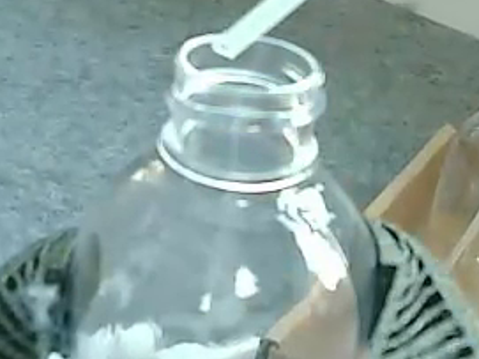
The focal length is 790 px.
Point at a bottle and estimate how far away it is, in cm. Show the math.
Location: (220, 336)
Edges: (73, 272), (352, 281)
Span in pixels = √((352 - 73)² + (281 - 272)²) = 279 px
Physical span ≈ 3.8 cm
Distance = focal length × physical span / span in pixels = 790 × 3.8 / 279 = 10.8 cm
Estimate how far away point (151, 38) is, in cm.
45.3
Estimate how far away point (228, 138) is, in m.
0.099
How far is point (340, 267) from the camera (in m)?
0.108
